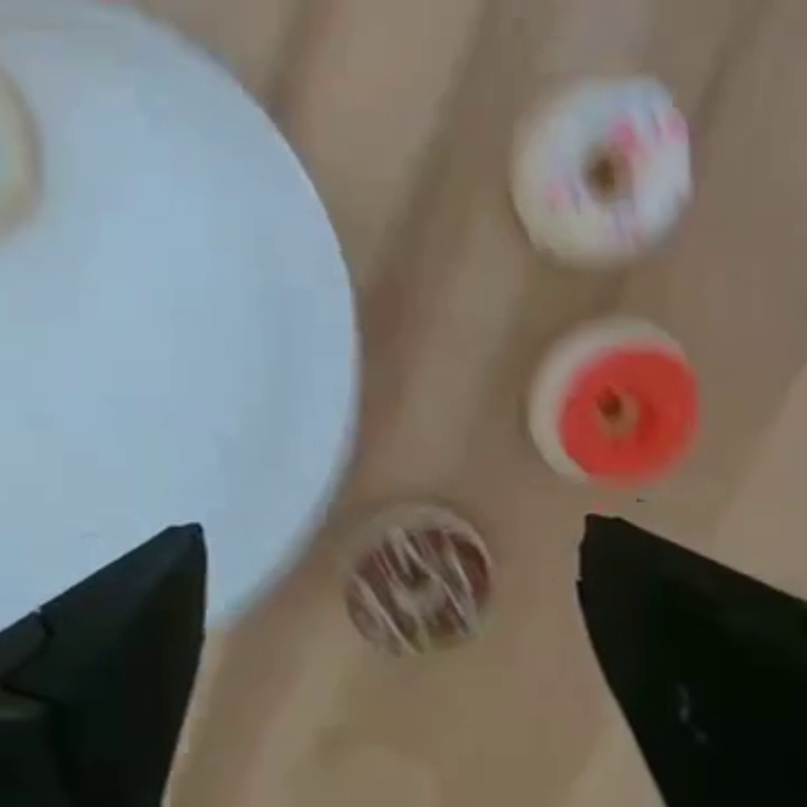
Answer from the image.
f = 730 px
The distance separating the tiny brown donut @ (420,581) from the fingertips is 13.7 cm.
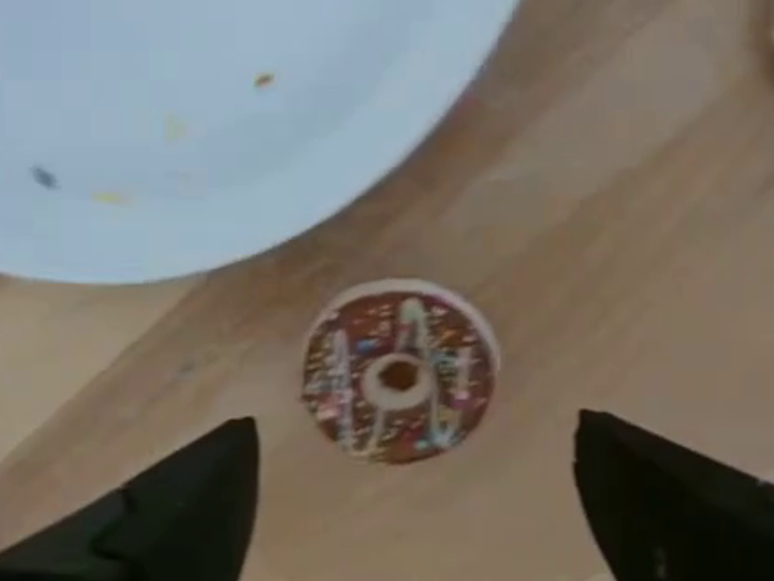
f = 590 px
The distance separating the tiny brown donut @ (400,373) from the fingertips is 3.9 cm.
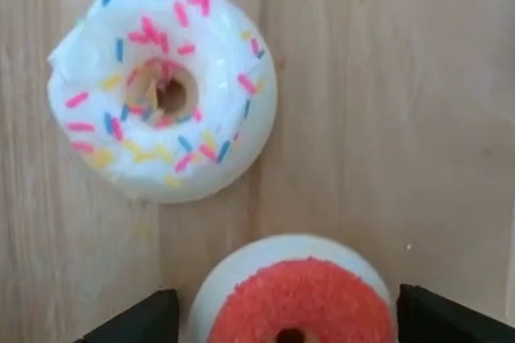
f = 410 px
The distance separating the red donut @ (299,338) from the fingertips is 1.7 cm.
